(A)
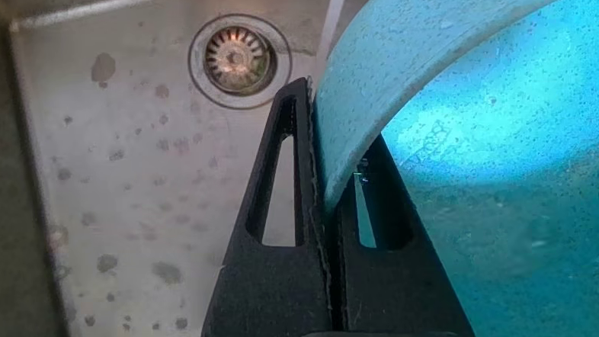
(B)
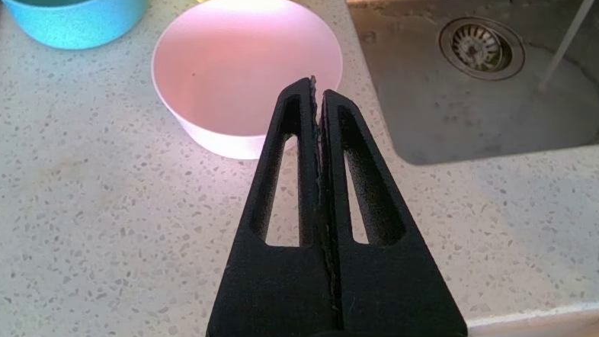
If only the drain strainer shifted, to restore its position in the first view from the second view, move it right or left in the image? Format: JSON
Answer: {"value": "left"}
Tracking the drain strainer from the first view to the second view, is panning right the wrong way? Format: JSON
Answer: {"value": "no"}
